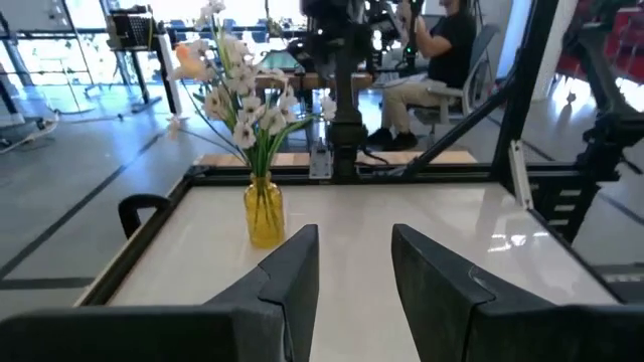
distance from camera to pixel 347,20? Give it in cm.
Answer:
Close to 49.0 centimetres.
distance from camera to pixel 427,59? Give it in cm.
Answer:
Close to 263.2 centimetres.
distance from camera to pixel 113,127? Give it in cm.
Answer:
Close to 356.2 centimetres.
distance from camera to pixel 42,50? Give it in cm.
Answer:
Close to 391.0 centimetres.
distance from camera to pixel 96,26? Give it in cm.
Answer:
Close to 389.8 centimetres.
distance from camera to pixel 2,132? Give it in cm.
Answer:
Close to 311.9 centimetres.
